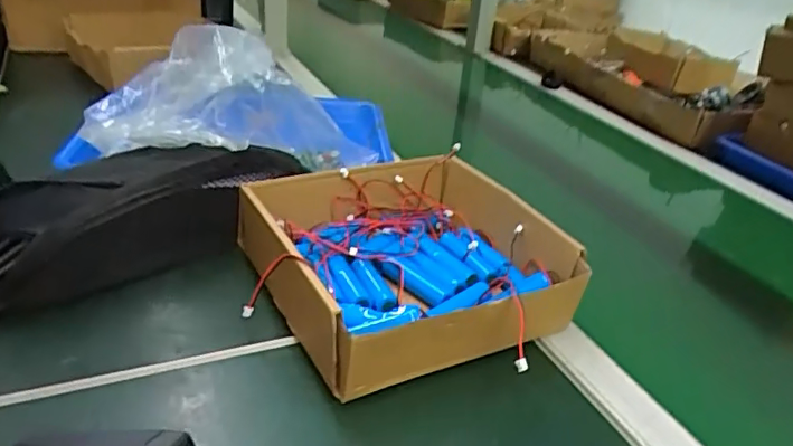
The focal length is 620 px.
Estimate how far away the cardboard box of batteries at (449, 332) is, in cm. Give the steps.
Endpoints: (296, 339), (583, 245)
Physical size ≈ 24.3 cm
Apparent size = √((583 − 296)² + (339 − 245)²) = 302 px
Depth = focal length × physical size ÷ apparent size = 620 × 24.3 ÷ 302 = 49.9 cm
